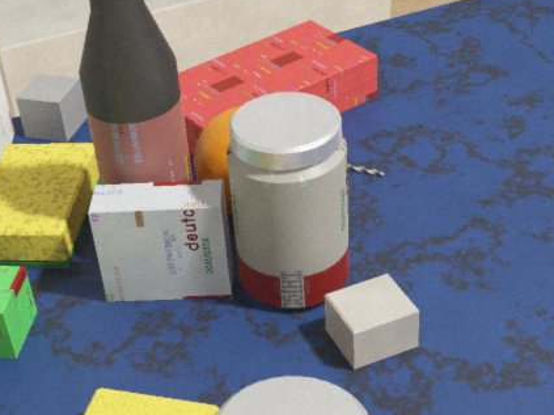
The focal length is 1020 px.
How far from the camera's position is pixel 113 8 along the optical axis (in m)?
0.581

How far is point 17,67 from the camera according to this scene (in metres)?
1.860

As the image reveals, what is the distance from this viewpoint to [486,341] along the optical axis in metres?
0.609

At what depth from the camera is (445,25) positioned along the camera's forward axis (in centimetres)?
92.8

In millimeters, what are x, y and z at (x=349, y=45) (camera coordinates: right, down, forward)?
(57, -130, 830)

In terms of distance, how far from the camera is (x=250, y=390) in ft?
1.771

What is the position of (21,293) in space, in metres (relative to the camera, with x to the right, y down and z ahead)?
(-0.158, 0.053, 0.623)

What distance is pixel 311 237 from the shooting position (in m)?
0.602

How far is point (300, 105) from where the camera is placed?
603 millimetres

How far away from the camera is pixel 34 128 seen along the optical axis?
32.02 inches

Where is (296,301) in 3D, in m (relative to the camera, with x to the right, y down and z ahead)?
(0.012, 0.058, 0.630)

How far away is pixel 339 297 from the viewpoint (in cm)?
60.1
